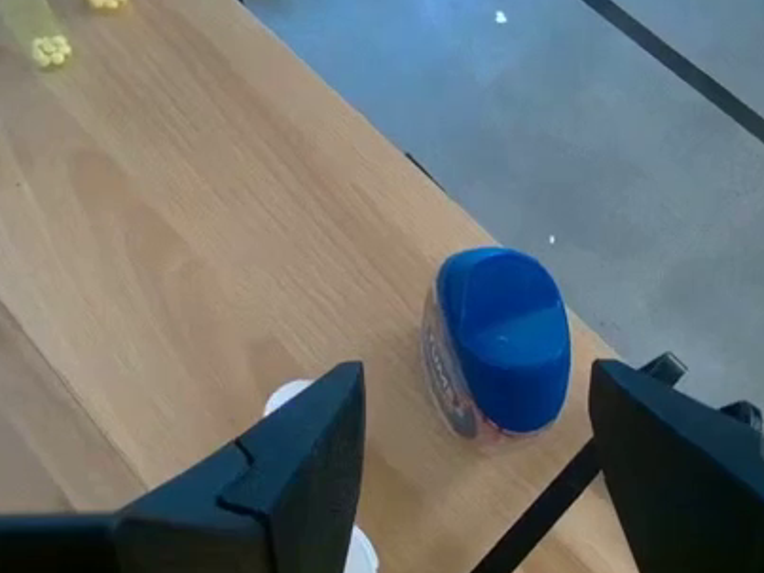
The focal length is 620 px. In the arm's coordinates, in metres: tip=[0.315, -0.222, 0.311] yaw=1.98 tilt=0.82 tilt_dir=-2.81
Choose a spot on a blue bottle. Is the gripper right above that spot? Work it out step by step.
Blue bottle: at (503, 340)
Spot straight below the gripper: (421, 500)
Gap right in the image ≈ 0.021 m
Gap up in the image ≈ 0.040 m
Image right, in the arm's axes = (cos(yaw), sin(yaw)) = (cos(1.98), sin(1.98)) = (-0.398, 0.917)
Image up, in the arm's axes = (-sin(yaw), cos(yaw)) = (-0.917, -0.398)
Move = gap right × image right + gap up × image up = 0.021 × (-0.398, 0.917) + 0.040 × (-0.917, -0.398) = (-0.045, 0.003) m
Goal = tip + move = (0.315, -0.222) + (-0.045, 0.003) = (0.270, -0.219) m
Length of the move = √((-0.045)² + 0.003²) = 0.045 m
Lined up (within 0.02 m)? 0.045 ≥ 0.02, so no
